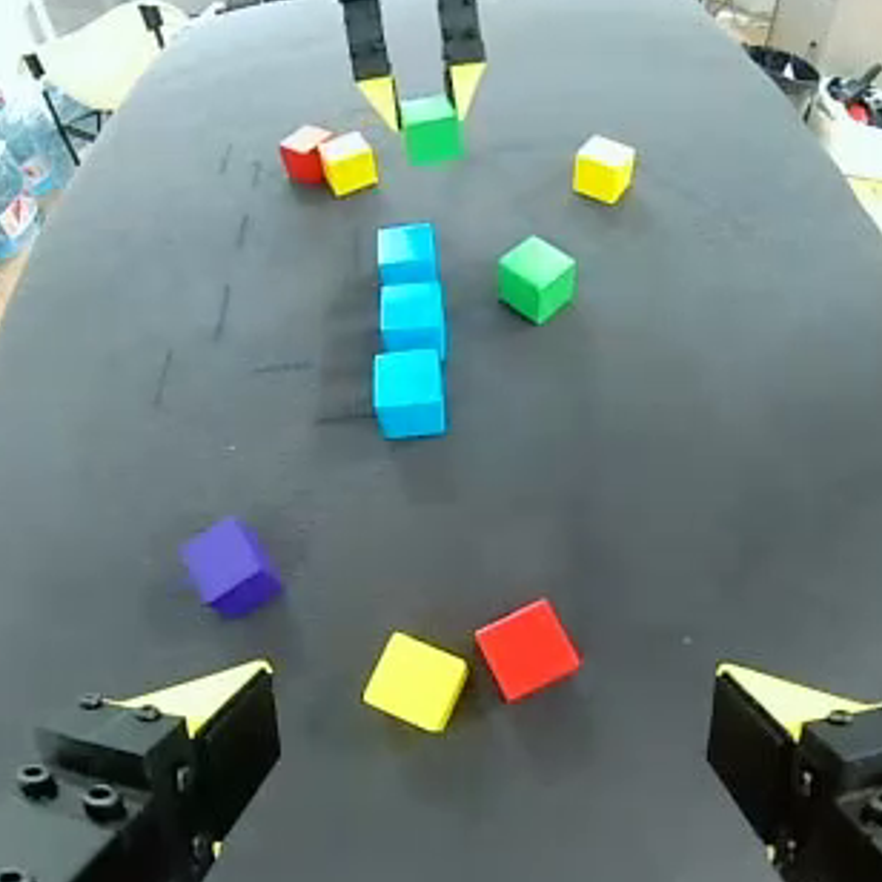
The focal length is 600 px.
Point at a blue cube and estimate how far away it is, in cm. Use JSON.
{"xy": [410, 382], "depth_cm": 27.4}
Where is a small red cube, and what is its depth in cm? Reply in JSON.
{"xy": [531, 654], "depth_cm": 21.7}
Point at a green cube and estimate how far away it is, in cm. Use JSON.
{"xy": [536, 276], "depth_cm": 30.1}
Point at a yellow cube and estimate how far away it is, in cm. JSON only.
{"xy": [416, 682], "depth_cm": 21.2}
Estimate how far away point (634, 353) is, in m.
0.31
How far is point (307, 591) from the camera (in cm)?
25.9
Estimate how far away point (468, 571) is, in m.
0.26
